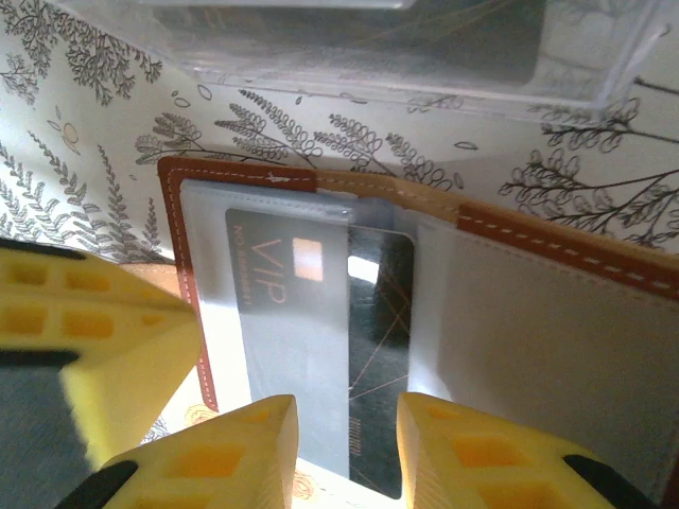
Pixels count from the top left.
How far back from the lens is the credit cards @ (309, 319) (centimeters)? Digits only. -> 10.9
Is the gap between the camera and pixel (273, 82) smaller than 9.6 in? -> yes
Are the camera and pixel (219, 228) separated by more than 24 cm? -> no
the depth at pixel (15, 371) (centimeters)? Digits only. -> 7.3
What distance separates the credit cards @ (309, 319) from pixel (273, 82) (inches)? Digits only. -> 2.5
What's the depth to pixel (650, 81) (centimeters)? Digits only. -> 7.3
